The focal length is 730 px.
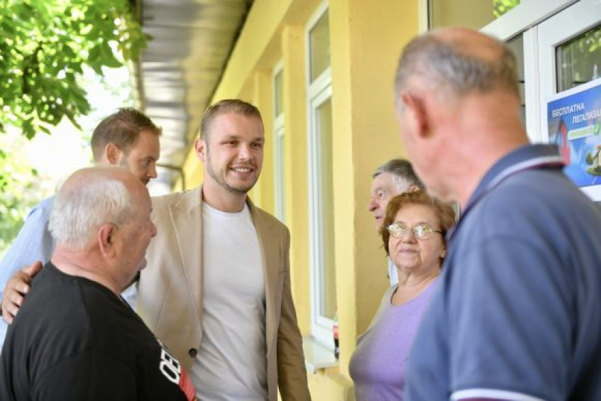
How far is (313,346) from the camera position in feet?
16.2

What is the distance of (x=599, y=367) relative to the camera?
891 millimetres

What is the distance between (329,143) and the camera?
5.14m

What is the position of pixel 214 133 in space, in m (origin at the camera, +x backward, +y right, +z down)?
(-2.63, -0.31, -0.24)

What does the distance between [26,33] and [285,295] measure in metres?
2.81

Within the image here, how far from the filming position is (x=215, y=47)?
830cm

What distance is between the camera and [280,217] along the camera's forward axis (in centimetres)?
692

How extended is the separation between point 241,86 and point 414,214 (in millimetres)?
5580

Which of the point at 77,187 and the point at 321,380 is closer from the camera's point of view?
the point at 77,187

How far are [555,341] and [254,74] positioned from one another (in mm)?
6461

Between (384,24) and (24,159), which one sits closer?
(384,24)

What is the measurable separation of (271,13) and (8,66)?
207cm

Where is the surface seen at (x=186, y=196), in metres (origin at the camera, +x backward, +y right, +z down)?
(-2.60, -0.40, -0.01)

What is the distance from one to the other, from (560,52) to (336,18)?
154cm

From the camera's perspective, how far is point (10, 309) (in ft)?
6.09

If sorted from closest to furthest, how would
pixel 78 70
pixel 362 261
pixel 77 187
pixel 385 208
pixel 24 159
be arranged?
pixel 77 187
pixel 385 208
pixel 362 261
pixel 78 70
pixel 24 159

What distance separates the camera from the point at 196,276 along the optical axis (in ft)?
7.93

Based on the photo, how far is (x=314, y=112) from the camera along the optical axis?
527cm

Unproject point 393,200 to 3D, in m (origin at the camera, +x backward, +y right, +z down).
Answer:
(-2.43, 0.31, 0.00)

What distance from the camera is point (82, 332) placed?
59.2 inches

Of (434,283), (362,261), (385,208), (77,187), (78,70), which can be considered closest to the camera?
(77,187)

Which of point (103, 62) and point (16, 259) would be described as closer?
point (16, 259)

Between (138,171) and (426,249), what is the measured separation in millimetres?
1325
